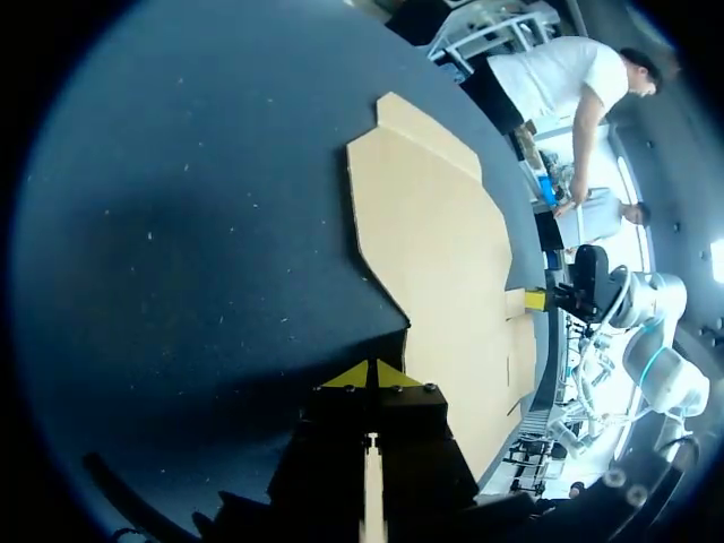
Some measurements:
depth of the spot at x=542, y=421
about 123.5 centimetres

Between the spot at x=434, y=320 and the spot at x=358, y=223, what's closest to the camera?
the spot at x=358, y=223

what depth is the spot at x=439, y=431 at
about 6.5 centimetres

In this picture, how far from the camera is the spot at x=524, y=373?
about 29.8 centimetres

